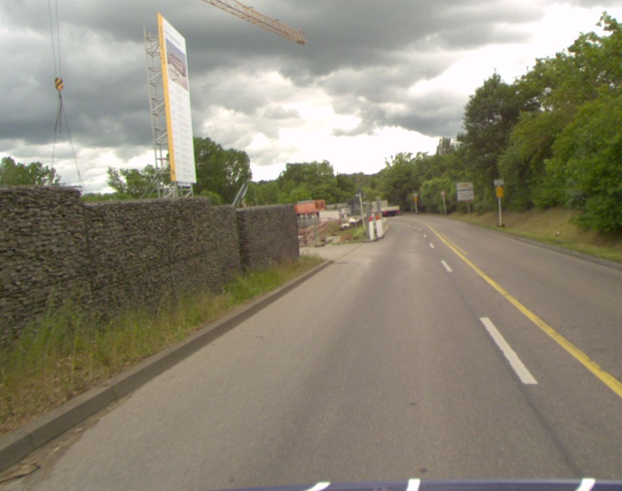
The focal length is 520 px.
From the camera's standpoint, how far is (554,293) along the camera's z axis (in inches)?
364

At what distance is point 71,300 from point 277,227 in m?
9.04

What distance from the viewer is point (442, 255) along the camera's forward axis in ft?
60.8

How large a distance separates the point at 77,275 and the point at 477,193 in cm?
4938

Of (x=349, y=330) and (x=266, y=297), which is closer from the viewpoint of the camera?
(x=349, y=330)

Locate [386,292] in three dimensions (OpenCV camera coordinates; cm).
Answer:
(172, 101, 1110)

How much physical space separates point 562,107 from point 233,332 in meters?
23.1

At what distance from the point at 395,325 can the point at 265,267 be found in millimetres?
6509

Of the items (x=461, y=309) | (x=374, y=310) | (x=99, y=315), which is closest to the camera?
(x=99, y=315)

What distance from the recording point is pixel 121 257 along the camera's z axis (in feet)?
24.4

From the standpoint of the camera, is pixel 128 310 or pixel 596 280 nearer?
pixel 128 310

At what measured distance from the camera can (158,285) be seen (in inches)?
326

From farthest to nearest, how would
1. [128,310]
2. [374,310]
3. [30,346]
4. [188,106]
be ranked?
[188,106] > [374,310] > [128,310] > [30,346]

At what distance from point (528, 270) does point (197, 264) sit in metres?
8.29

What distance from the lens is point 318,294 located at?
11606 mm

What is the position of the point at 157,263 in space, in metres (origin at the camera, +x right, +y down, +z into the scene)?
(-2.16, 0.26, 8.36)

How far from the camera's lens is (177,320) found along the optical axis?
7.90 metres

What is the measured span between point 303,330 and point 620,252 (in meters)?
10.8

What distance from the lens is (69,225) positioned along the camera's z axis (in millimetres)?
6472

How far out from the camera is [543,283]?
10.6 m

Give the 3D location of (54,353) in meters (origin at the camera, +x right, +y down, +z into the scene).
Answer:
(-2.32, 1.01, 5.53)

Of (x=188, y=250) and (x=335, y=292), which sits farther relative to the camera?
(x=335, y=292)

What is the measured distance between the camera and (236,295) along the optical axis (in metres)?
11.0
